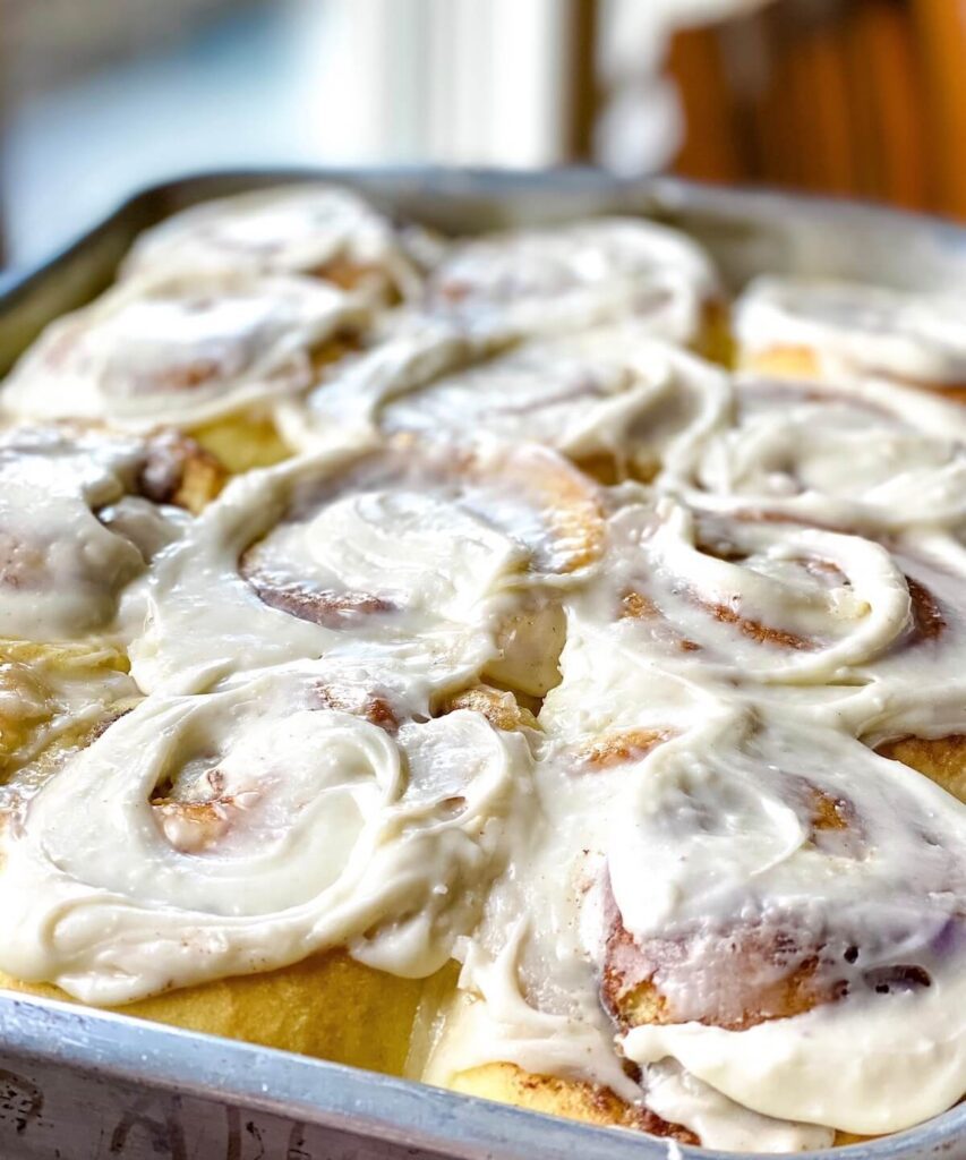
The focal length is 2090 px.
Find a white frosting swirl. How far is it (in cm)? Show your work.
Pixel: (368, 560)
Edge pixels: (152, 612), (597, 511)
Size in the image = √((597 − 152)² + (612 − 511)²) = 456 px
Actual size ≈ 8.0 cm
Depth = focal length × actual size / size in the image = 2090 × 8.0 / 456 = 36.7 cm
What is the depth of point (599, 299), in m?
0.491
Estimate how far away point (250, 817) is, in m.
0.315
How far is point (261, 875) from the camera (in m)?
0.308
